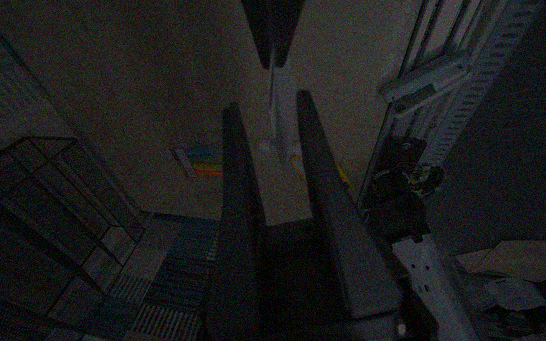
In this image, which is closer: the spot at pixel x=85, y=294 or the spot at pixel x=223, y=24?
spot at pixel x=223, y=24
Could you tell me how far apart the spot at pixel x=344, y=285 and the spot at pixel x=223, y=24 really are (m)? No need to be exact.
0.36
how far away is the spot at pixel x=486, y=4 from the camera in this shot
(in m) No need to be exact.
0.25
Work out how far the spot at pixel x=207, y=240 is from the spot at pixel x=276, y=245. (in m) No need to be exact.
0.67
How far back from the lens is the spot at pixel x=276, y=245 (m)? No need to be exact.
0.12
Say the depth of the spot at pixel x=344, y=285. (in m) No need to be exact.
0.07
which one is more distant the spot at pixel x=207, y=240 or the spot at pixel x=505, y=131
spot at pixel x=207, y=240
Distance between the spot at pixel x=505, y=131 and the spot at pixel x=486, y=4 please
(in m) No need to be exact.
0.21
